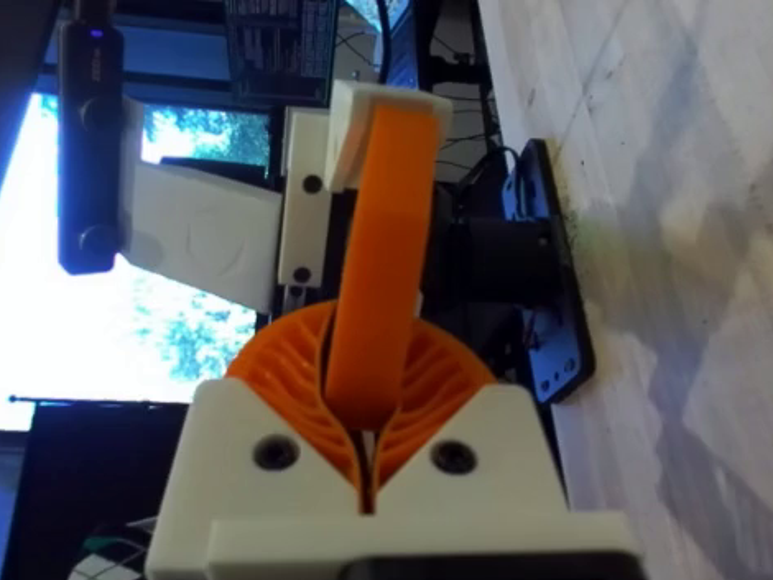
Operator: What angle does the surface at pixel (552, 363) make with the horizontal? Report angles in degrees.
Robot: 2 degrees
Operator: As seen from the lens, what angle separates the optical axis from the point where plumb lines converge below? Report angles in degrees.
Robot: 80 degrees
